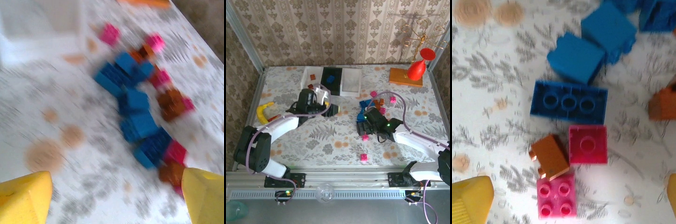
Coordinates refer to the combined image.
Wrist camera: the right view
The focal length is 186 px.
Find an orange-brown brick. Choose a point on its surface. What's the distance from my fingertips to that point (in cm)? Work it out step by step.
Where the fingertips would meet: pixel (580, 184), depth ≈ 9.3 cm
Orange-brown brick: pixel (549, 155), depth ≈ 14.5 cm
Ahead = object depth − fingertip depth = 14.5 − 9.3 = 5.2 cm
Right of the fingertips ≈ -2.4 cm
Down from the fingertips ≈ -0.3 cm
Distance = √(ahead² + right² + down²) = √(5.2² + (-2.4)² + (-0.3)²) = 5.7 cm
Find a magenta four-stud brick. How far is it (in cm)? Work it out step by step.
Pixel: (557, 197)
Edge pixels: (555, 178), (558, 217)
Apparent size = √((558 − 555)² + (217 − 178)²) = 39 px
True size ≈ 3.3 cm
Distance = focal length × true size / apparent size = 186 × 3.3 / 39 = 15.7 cm
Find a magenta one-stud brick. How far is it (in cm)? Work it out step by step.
Pixel: (587, 143)
Edge pixels: (587, 125), (588, 163)
Apparent size = √((588 − 587)² + (163 − 125)²) = 38 px
True size ≈ 3.1 cm
Distance = focal length × true size / apparent size = 186 × 3.1 / 38 = 15.2 cm
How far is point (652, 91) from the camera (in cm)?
17.9
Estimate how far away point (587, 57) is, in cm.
15.4
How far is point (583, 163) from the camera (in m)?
0.150
